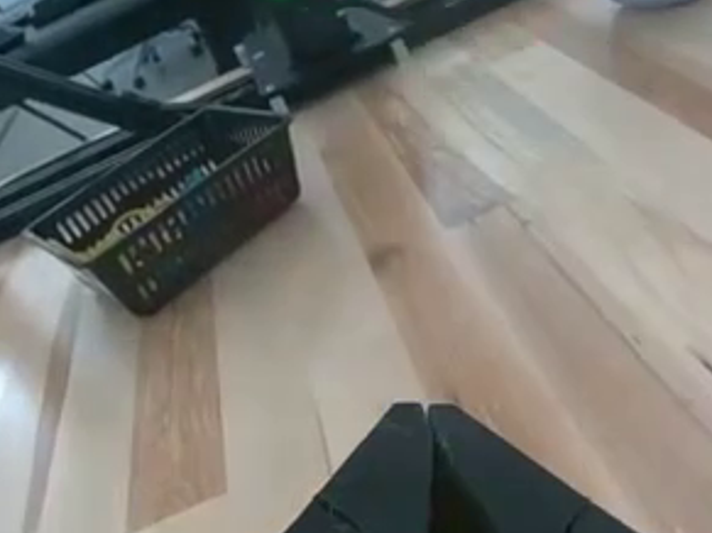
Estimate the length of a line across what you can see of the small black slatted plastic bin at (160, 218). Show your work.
True size ≈ 14.4 cm
Opposite edges: (86, 273), (284, 125)
Size in pixels = √((284 − 86)² + (273 − 125)²) = 247 px
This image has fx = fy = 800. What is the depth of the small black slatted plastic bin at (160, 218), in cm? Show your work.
Distance = focal length × true size ÷ size in pixels = 800 × 14.4 ÷ 247 = 46.6 cm
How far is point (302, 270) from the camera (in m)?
0.434
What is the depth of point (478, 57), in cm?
58.3
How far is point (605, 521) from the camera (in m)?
0.071
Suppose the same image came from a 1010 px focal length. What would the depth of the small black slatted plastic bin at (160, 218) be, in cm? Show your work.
Distance = focal length × true size ÷ size in pixels = 1010 × 14.4 ÷ 247 = 58.9 cm
